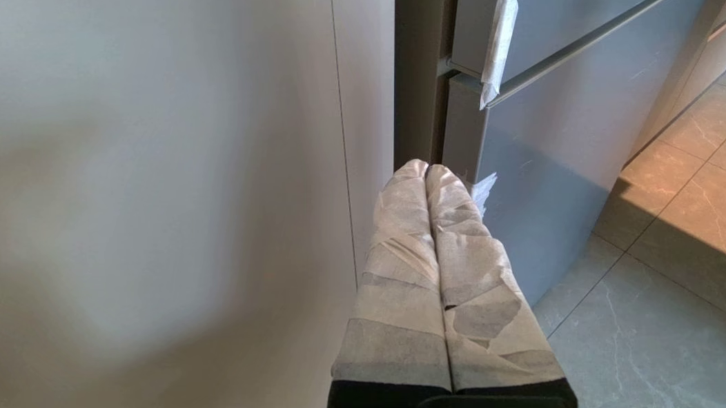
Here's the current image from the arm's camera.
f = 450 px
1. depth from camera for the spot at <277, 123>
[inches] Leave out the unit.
14.4
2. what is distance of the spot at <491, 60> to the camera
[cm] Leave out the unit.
39.1
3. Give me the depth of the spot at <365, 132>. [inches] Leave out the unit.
17.6
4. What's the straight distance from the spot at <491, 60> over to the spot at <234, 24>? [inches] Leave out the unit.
8.6
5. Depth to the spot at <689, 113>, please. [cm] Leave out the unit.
171.1
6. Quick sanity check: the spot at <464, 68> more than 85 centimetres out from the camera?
No
